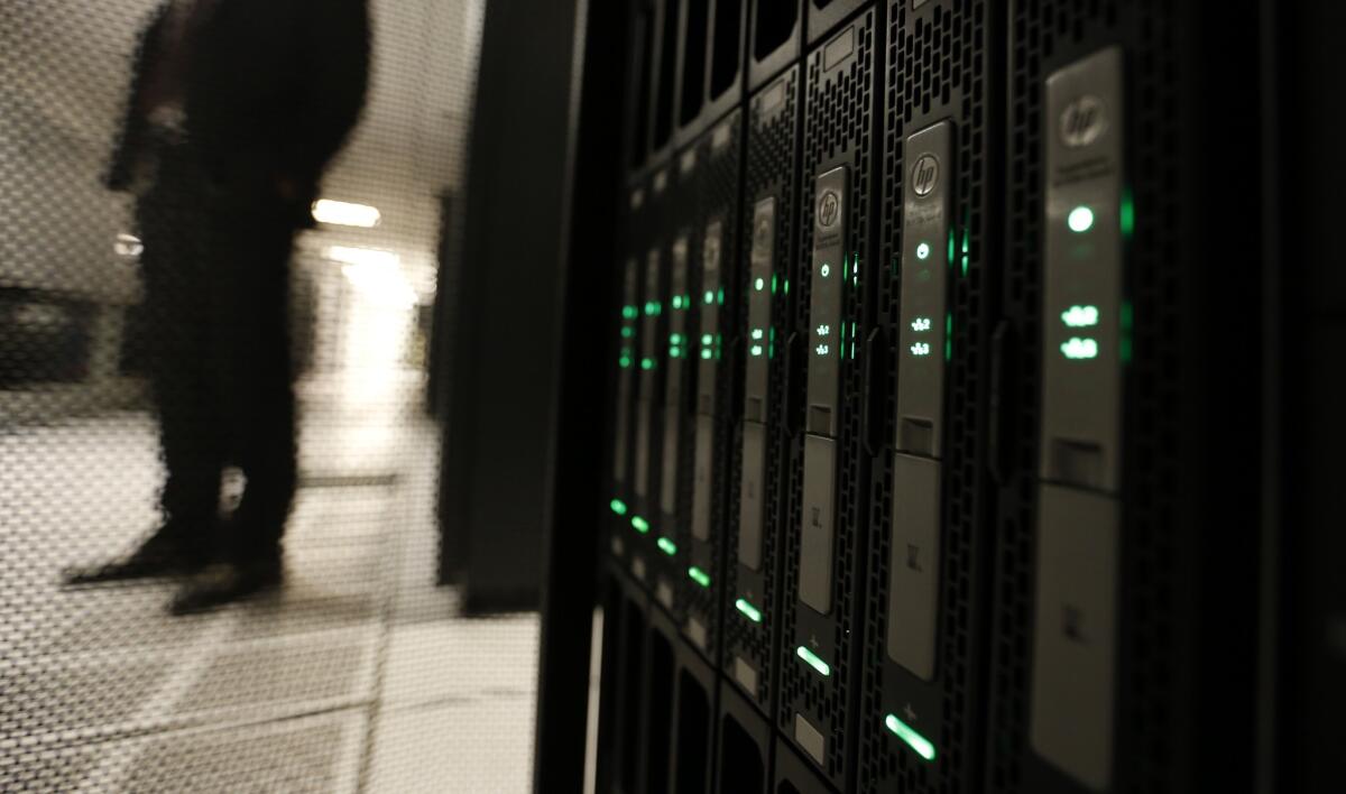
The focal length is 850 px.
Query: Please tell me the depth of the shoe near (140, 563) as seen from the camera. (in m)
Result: 1.604 m or so.
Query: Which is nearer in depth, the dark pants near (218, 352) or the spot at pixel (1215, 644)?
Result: The spot at pixel (1215, 644), by the look of it.
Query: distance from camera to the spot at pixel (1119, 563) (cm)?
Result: Looks like 76.9 cm.
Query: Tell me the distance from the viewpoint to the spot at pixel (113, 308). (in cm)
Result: I'd estimate 158.4 cm.
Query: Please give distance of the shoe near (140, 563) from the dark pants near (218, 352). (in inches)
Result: Best guess: 16.6 in.
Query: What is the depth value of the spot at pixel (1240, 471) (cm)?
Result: I'd estimate 74.3 cm.
